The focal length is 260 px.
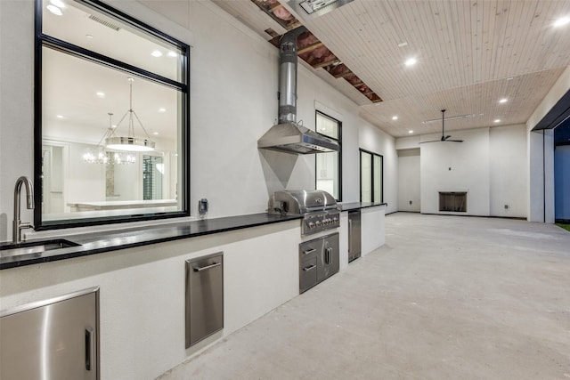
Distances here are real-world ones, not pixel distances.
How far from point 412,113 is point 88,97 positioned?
829 centimetres

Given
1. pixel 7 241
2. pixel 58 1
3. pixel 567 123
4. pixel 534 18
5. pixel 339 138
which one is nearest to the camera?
pixel 7 241

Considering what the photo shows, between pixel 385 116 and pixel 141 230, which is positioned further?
pixel 385 116

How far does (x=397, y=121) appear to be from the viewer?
29.1ft

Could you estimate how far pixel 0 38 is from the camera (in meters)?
1.51

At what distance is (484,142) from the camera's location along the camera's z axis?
970 centimetres

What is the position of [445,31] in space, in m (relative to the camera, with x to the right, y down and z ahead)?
(1.94, -1.92, 3.11)

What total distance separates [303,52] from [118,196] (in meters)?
7.21

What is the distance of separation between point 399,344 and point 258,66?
341 centimetres

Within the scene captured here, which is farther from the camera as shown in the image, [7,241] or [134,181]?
[134,181]

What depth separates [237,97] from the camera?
10.1 ft

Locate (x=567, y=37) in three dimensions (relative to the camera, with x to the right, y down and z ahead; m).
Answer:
(3.59, -1.94, 3.26)

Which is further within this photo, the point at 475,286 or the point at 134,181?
the point at 134,181

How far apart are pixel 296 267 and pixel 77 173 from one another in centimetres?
685

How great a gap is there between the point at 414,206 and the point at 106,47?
472 inches

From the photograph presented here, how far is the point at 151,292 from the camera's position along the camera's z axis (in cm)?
163

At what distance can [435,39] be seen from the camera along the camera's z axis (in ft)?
10.7

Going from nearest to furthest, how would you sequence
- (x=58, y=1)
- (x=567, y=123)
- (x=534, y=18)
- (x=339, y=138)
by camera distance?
1. (x=58, y=1)
2. (x=534, y=18)
3. (x=339, y=138)
4. (x=567, y=123)

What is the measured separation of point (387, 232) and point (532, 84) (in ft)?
14.7

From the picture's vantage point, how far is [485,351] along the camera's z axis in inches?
75.4

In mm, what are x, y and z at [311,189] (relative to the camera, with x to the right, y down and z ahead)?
(462, -16, 4520)

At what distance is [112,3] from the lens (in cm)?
201

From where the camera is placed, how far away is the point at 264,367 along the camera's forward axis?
177 cm
